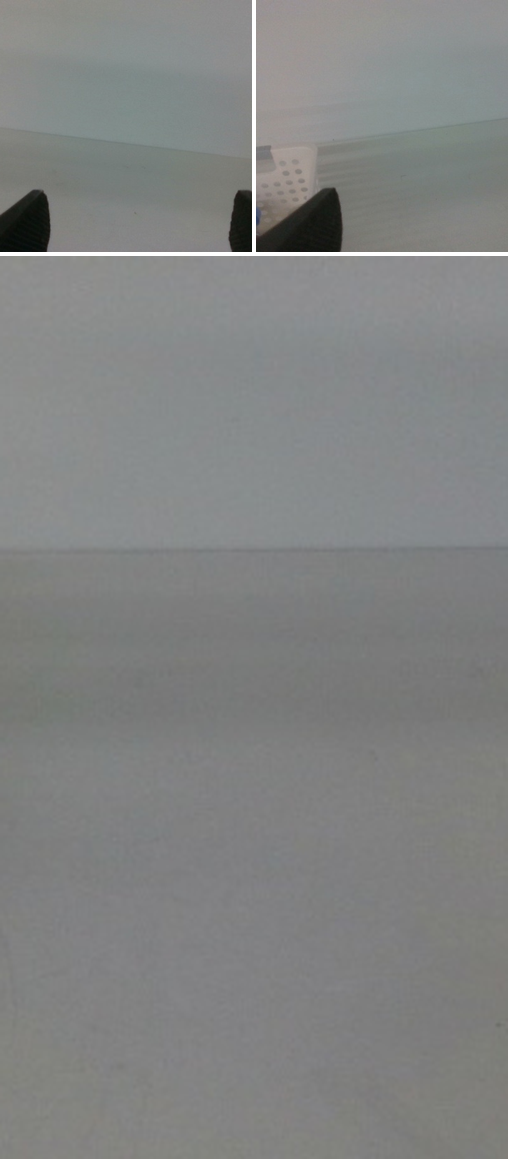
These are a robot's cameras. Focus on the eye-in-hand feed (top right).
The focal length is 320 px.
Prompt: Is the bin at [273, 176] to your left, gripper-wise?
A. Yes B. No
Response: A

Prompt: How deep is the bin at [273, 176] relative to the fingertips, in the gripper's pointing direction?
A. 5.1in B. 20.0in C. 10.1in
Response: C

